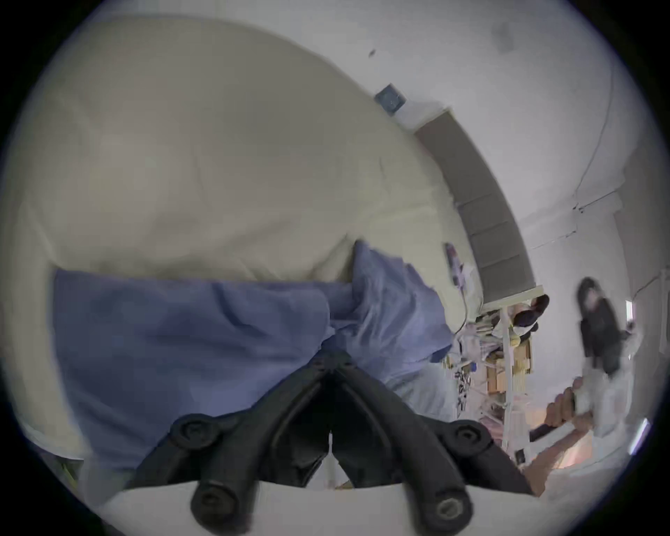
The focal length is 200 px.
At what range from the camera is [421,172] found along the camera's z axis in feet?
2.168

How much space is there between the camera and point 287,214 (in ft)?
0.621

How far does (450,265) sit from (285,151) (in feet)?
1.905

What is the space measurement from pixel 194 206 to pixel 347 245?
172 millimetres

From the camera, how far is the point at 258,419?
51 mm

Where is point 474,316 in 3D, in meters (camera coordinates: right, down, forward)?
(0.540, 0.185, 0.638)

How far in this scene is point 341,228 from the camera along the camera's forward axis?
242 mm

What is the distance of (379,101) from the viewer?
0.853 metres

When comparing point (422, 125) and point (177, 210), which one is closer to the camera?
point (177, 210)

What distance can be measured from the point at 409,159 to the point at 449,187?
419 mm

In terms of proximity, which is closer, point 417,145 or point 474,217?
point 474,217

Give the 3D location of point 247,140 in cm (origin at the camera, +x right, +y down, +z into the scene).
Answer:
(-9.7, -14.2, 17.3)

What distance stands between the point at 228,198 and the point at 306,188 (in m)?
0.097

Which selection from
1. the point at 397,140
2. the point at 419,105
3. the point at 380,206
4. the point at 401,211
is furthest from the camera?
the point at 419,105

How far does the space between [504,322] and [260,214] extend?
105.1 centimetres

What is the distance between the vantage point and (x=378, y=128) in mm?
511

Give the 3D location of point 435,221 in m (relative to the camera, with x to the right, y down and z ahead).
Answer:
(0.325, -0.154, 0.580)

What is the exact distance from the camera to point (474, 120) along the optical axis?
93.7 cm

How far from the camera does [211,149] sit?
142 mm

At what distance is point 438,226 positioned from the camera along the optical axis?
58.3cm

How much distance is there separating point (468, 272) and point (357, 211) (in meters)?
0.629

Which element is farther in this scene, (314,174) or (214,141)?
(314,174)

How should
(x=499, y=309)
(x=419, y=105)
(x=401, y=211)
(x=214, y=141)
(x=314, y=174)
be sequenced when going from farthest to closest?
(x=419, y=105) → (x=499, y=309) → (x=401, y=211) → (x=314, y=174) → (x=214, y=141)
